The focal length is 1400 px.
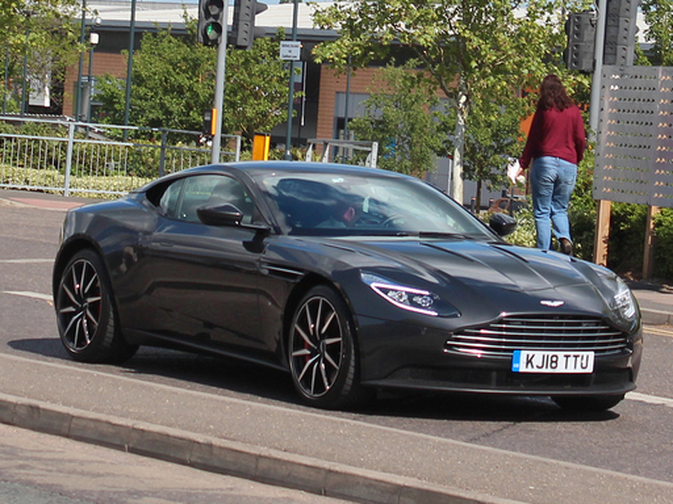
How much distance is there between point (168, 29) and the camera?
5490cm

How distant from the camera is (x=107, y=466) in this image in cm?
604

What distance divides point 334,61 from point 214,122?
10.3 m

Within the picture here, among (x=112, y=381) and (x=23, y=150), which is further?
(x=23, y=150)

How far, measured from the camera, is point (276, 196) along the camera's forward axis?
8131mm

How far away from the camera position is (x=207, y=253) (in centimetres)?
805

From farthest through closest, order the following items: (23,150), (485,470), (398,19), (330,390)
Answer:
(398,19) → (23,150) → (330,390) → (485,470)

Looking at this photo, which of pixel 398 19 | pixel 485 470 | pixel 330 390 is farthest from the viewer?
pixel 398 19

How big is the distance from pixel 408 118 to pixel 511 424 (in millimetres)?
44459

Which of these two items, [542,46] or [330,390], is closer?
[330,390]

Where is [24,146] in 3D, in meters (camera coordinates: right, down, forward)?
(-6.38, -2.16, 28.64)

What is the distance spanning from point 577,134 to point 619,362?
24.2 feet

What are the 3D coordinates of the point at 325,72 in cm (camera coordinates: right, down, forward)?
(-62, -990, 7698)

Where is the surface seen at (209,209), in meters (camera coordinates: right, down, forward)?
(-0.71, -0.24, 7.84)

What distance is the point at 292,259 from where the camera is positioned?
7.49 m

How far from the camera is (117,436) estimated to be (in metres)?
6.36

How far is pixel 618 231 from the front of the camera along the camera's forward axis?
1718 cm

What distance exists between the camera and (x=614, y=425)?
739cm

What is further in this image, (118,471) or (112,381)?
(112,381)

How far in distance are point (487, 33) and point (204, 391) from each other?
28.2 meters

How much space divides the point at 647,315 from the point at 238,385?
5.90m

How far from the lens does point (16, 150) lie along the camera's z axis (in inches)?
1129

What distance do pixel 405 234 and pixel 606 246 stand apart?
895 cm
